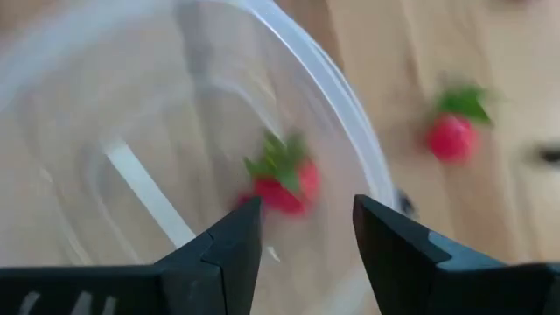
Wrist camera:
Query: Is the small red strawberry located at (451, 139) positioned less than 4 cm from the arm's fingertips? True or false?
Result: false
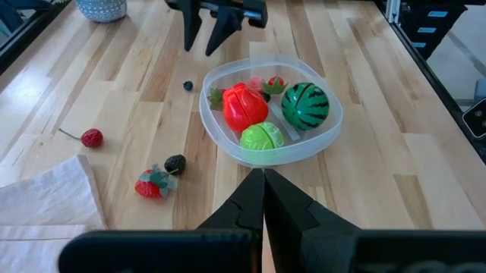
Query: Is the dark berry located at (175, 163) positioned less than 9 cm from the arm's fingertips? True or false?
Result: false
